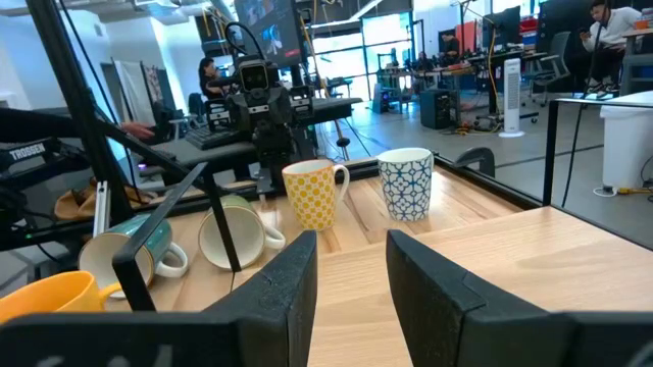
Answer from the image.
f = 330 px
If you scatter-plot the objects' pixel coordinates on matplotlib's default y-up axes without inverting them, which of the blue-patterned white mug @ (406, 162) or the tan-yellow mug @ (66, 292) is plotted lower?
[1] the tan-yellow mug [2] the blue-patterned white mug
-> 2
Which way should I push the blue-patterned white mug @ (406, 162) to get it farther from the tan-yellow mug @ (66, 292): left or right, from the camera's view?
[1] left [2] right
-> 2
Facing the camera, which way do I nudge the tan-yellow mug @ (66, 292) so it gets nearer the blue-patterned white mug @ (406, 162), my left or right?
[1] left [2] right
-> 1
Sweeping your gaze up the frame from its lower edge, which would you notice first, the tan-yellow mug @ (66, 292) or the blue-patterned white mug @ (406, 162)?
[1] the blue-patterned white mug [2] the tan-yellow mug
-> 2
